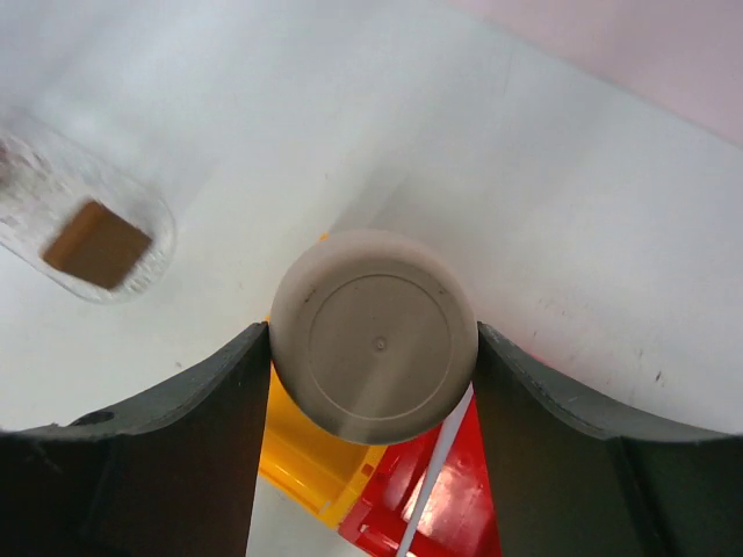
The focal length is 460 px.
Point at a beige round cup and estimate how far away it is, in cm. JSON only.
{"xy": [375, 327], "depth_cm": 11.6}
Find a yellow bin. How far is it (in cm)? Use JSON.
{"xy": [323, 470], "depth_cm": 36.5}
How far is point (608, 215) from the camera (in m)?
0.414
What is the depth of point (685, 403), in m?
0.372
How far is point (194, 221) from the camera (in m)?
0.430
